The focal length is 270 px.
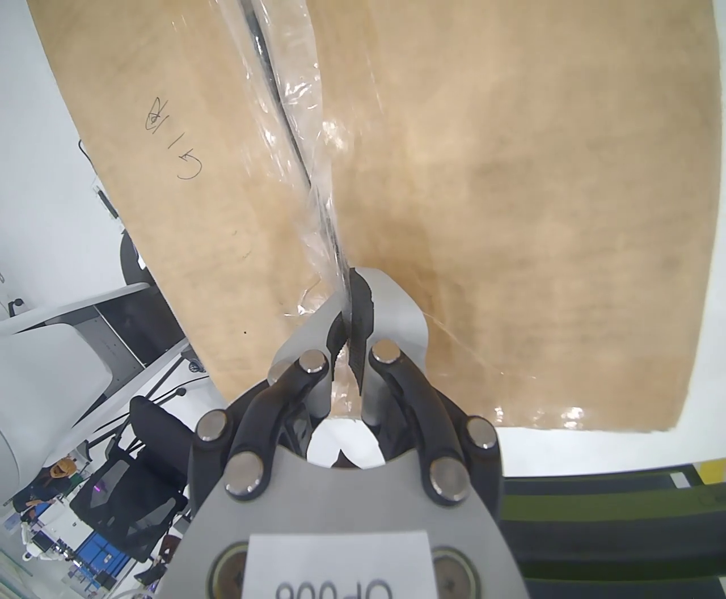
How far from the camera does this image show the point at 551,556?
0.650 meters

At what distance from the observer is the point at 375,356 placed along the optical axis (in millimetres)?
83

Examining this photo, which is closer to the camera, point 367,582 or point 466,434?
point 367,582

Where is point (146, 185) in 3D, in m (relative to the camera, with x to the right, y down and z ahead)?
(-0.110, -0.055, 0.140)

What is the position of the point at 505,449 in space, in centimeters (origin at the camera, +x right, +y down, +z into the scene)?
(19.1, 20.2, 32.6)

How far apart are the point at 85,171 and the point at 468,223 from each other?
5.763ft

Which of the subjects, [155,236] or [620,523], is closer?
[155,236]

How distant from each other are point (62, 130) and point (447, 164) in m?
1.837

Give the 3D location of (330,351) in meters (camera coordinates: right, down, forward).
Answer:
(-0.008, 0.022, 0.095)

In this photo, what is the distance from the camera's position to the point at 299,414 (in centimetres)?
7.8

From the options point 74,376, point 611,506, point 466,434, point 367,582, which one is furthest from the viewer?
point 611,506

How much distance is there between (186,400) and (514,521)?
1.752 metres

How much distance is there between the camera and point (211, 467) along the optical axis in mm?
61

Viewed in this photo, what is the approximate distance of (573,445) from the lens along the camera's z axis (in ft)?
0.955

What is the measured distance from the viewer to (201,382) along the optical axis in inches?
60.27

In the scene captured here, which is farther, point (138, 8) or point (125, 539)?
point (125, 539)

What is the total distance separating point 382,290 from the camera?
10.5 centimetres

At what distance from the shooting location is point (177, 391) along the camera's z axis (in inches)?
61.34

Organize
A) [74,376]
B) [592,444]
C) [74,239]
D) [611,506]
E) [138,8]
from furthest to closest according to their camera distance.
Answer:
[74,239]
[611,506]
[74,376]
[592,444]
[138,8]

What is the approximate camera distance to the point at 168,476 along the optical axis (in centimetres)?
121.4

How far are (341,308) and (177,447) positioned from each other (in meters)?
1.431

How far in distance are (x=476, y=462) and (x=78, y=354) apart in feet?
2.059
